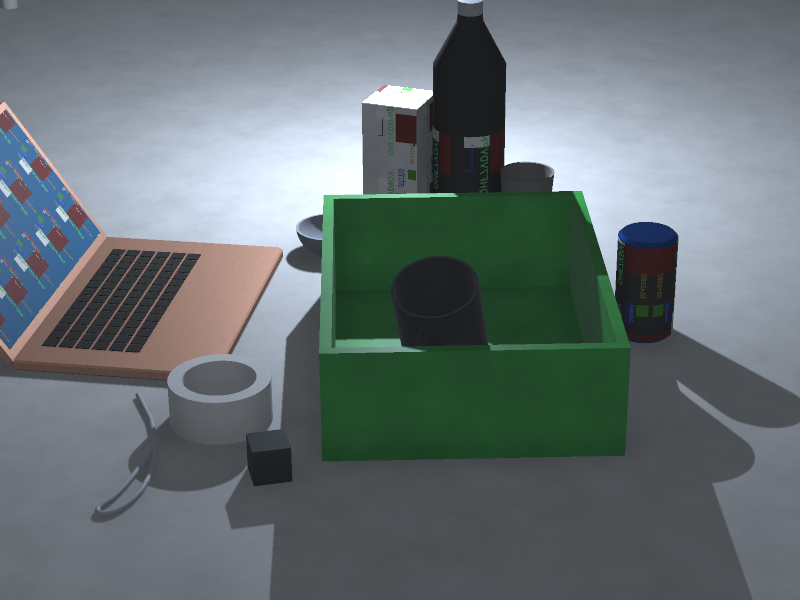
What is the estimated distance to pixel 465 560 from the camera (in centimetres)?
164.0

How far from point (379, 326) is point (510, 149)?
592 millimetres

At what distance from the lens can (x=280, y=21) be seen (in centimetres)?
313.3

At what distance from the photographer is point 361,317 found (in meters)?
2.082

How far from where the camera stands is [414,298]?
6.113 feet

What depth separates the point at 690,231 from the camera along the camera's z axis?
2.306m

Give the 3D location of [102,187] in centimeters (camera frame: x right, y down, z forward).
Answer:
(-40.1, -15.2, 245.2)

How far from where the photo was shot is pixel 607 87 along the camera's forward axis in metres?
2.809

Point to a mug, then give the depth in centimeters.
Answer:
(437, 297), 187.5 centimeters

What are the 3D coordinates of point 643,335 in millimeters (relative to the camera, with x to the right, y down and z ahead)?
(270, 39, 2017)

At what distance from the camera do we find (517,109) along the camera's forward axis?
2.721 m

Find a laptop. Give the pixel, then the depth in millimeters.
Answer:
[108,282], 2148 millimeters

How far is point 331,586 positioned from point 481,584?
132 millimetres

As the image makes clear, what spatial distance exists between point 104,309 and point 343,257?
0.282 m

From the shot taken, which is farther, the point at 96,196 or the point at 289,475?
the point at 96,196

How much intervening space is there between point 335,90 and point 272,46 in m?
0.249

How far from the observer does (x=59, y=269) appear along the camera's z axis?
84.26 inches

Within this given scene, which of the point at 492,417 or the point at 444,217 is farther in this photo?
the point at 444,217

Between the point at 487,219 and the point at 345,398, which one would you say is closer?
the point at 345,398
